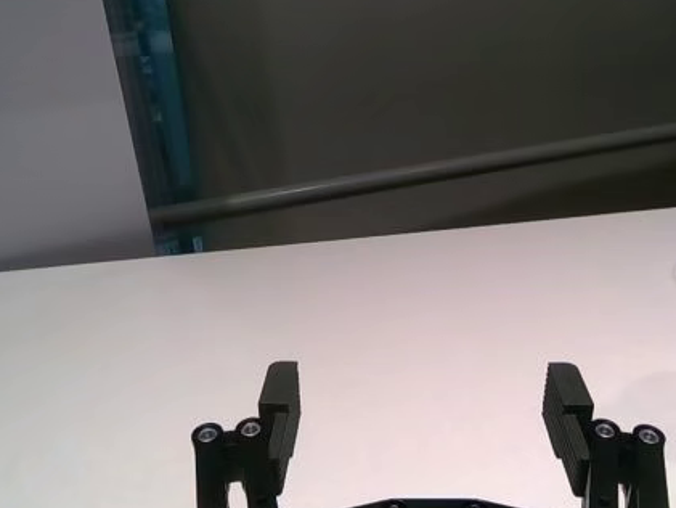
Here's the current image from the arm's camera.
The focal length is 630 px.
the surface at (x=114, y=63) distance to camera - 18.6 in
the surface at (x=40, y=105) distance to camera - 18.8 in
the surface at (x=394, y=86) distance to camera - 35.3 in
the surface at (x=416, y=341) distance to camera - 14.5 in
